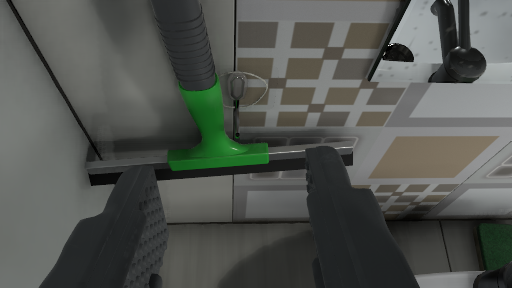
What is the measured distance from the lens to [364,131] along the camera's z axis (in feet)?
1.256

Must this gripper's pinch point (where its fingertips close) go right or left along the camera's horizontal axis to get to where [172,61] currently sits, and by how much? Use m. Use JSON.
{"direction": "left", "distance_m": 0.040}

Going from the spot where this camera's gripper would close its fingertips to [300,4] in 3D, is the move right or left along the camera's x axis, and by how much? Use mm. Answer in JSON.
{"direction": "right", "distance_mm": 32}

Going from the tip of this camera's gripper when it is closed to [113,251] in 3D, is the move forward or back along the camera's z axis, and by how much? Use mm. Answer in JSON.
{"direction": "back", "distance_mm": 46}

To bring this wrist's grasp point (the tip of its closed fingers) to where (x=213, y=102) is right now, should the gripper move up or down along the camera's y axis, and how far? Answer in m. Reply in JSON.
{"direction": "up", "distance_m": 0.043}

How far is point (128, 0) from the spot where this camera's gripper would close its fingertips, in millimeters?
145

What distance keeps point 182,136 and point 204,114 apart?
0.083m

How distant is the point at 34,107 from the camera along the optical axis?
27.6 centimetres

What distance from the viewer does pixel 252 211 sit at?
0.555 metres

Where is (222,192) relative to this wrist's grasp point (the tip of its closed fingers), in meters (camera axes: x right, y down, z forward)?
(-0.029, 0.037, 0.344)

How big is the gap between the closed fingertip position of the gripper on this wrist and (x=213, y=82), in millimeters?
137

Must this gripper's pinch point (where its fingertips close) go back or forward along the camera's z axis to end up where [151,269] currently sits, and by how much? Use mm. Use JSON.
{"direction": "back", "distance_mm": 21}

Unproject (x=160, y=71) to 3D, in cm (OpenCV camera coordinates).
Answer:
(-6.4, -4.8, 30.0)

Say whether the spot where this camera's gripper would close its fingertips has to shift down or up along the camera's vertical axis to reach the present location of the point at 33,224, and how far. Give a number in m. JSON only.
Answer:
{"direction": "down", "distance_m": 0.032}

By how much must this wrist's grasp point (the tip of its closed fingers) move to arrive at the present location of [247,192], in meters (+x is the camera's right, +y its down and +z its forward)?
(-0.002, 0.037, 0.346)

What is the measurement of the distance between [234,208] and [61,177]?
25.6cm

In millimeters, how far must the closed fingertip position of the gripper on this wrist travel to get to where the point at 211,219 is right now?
436

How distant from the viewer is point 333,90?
32.7 centimetres

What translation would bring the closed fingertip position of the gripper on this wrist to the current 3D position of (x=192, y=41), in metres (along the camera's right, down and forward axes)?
(-0.026, -0.070, 0.084)

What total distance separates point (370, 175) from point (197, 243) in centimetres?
24.1
